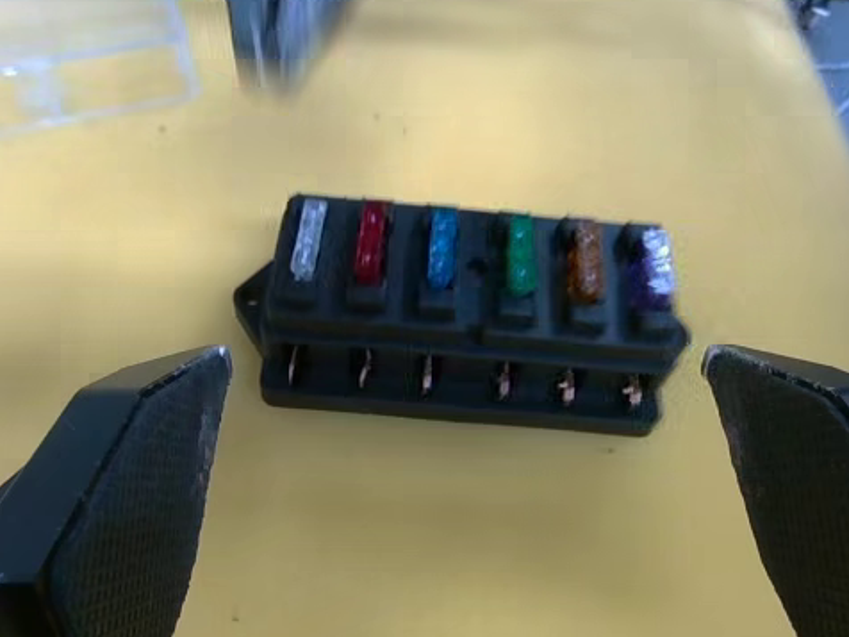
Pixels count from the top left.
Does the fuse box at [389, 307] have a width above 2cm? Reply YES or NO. YES
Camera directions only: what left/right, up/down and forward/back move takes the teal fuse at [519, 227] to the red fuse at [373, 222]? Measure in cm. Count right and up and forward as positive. [-3.3, +0.1, +0.1]
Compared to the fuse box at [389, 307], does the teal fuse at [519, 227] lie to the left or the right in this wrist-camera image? right
